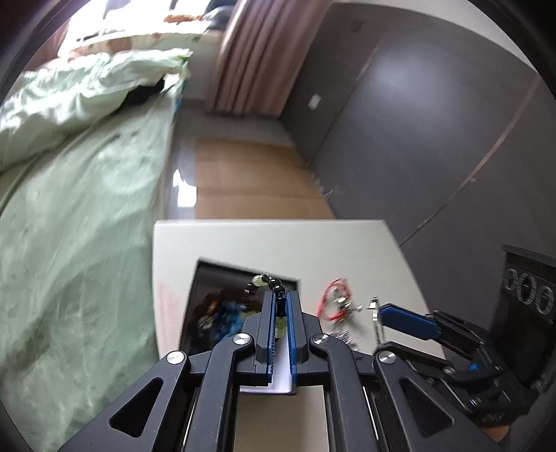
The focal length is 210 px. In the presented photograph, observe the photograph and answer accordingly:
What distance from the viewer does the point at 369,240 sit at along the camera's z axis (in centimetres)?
38.1

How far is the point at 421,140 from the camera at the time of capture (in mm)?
597

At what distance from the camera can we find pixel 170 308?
0.203 meters

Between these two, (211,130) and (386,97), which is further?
(211,130)

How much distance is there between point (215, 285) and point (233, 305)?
3.2 cm

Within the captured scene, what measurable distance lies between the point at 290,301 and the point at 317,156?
4.047ft

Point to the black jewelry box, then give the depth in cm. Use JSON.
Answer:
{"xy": [209, 278], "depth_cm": 21.0}

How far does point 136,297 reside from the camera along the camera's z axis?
0.653 feet

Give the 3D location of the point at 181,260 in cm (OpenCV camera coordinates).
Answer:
(-11.8, 2.3, 23.9)

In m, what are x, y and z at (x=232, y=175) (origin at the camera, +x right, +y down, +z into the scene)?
(-0.237, -0.334, 1.027)

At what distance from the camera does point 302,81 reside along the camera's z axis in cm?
122.3

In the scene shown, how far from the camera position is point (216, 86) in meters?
1.130

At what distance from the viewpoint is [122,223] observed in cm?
23.4

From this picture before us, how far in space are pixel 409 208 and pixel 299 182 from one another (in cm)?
64.3

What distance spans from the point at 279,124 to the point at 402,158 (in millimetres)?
1168

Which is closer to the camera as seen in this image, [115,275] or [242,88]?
[115,275]

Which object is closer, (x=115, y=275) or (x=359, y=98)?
(x=115, y=275)

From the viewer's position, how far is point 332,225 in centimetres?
36.9
